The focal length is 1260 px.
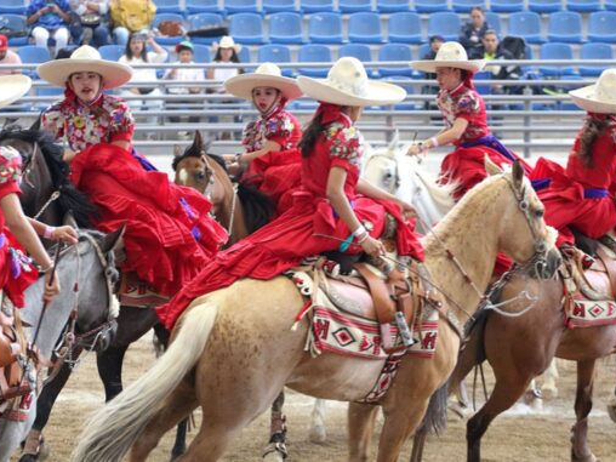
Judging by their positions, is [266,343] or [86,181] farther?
[86,181]

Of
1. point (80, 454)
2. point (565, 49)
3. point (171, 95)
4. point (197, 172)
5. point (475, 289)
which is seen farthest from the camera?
point (565, 49)

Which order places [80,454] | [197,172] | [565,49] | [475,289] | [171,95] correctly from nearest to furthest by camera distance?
[80,454]
[475,289]
[197,172]
[171,95]
[565,49]

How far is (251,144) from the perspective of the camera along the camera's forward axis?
9.88 meters

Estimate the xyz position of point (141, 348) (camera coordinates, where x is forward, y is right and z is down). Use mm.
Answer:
(12922, -1707, 1204)

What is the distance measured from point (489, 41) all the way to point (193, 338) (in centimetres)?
1174

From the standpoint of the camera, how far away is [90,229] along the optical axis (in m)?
7.45

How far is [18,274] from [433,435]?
4689mm

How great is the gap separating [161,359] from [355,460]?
172 centimetres

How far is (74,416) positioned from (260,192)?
2.44 meters

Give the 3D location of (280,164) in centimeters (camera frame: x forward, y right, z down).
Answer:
(938, -20, -50)

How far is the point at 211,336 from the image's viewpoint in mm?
6199

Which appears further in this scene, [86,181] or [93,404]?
[93,404]

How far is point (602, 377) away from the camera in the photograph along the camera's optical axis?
1224 centimetres

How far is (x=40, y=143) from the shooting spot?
7.77m

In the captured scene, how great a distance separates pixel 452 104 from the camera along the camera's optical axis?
982 centimetres

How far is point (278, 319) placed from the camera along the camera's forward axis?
6.30 metres

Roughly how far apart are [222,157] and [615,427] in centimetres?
387

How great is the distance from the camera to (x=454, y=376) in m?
8.56

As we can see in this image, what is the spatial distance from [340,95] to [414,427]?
6.16 feet

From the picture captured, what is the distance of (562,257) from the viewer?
26.8 ft

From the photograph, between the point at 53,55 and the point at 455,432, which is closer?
the point at 455,432

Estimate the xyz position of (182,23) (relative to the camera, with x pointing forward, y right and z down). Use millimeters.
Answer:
(18873, -1877, -3100)
